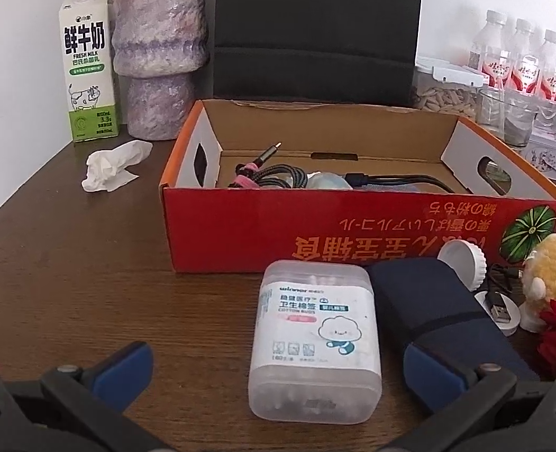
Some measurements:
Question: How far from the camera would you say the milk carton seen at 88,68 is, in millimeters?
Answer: Around 478 millimeters

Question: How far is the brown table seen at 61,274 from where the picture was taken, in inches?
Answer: Around 11.0 inches

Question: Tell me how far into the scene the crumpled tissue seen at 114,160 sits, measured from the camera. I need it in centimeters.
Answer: Around 41.2 centimeters

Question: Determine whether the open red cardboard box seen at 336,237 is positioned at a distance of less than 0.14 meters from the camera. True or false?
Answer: False

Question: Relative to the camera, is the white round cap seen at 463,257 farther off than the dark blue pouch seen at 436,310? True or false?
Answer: True

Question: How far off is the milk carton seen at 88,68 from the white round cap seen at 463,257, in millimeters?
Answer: Around 516 millimeters

